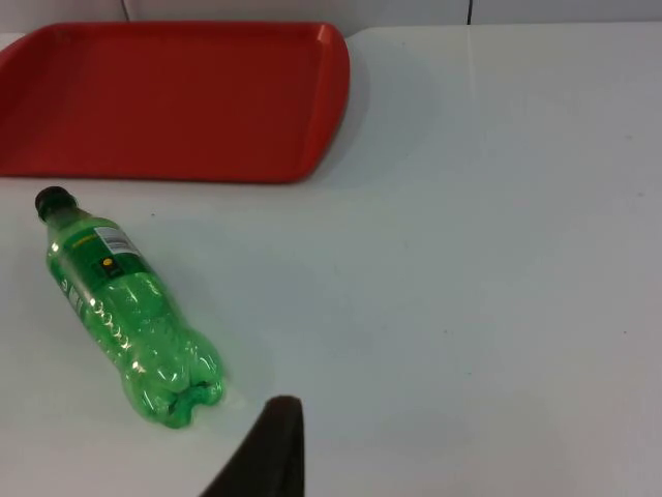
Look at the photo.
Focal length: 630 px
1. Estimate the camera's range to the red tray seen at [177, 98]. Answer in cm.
About 66.1 cm.
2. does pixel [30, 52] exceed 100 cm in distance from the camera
No.
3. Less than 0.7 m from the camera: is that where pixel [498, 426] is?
Yes.
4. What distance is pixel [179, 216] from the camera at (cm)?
About 55.4 cm.
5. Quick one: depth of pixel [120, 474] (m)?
About 0.407 m.
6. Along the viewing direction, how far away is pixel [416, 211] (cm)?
About 54.0 cm.
